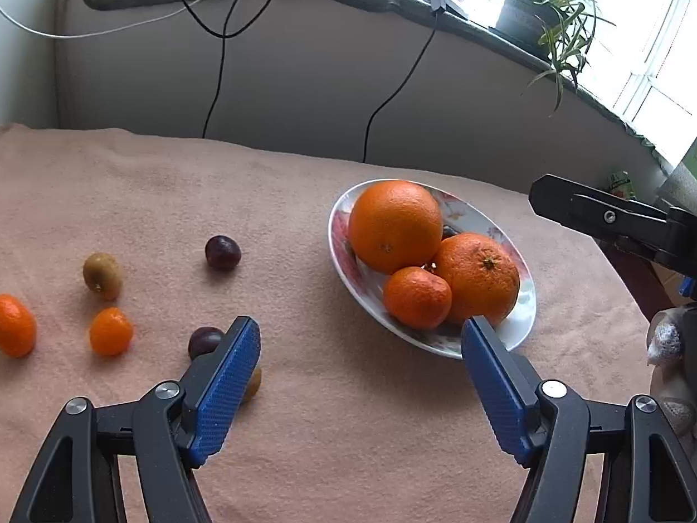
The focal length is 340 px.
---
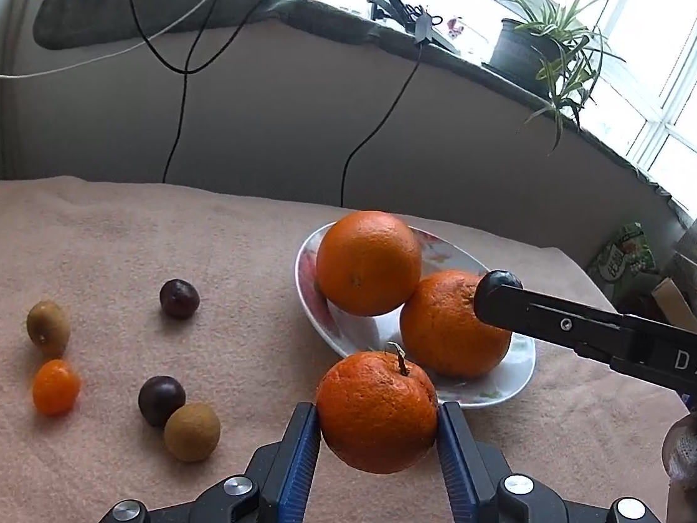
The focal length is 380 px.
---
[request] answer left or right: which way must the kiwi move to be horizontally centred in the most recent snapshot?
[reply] right
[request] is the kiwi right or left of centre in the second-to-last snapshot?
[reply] left
